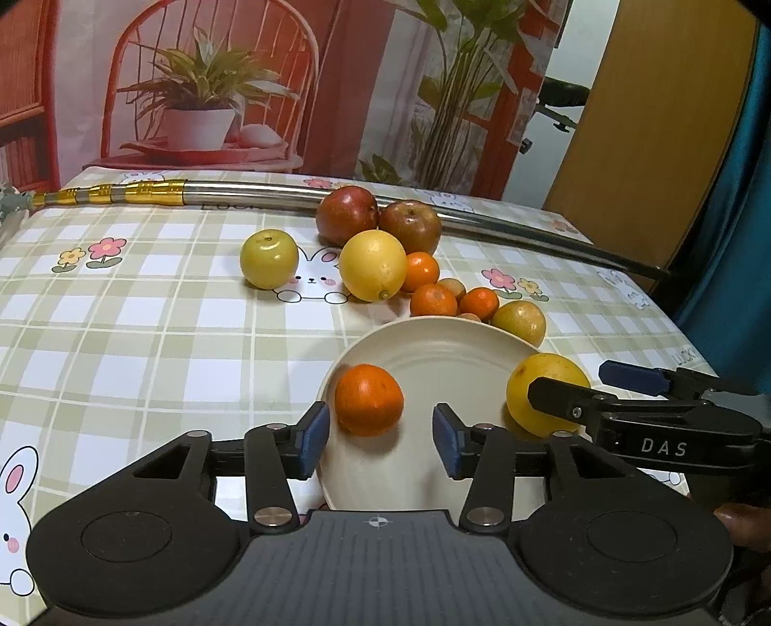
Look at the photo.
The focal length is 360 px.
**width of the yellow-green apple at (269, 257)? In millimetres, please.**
45

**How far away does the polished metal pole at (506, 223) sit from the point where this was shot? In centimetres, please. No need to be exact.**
44

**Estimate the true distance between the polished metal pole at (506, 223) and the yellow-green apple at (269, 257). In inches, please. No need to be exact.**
13

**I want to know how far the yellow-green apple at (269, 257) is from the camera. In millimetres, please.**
246

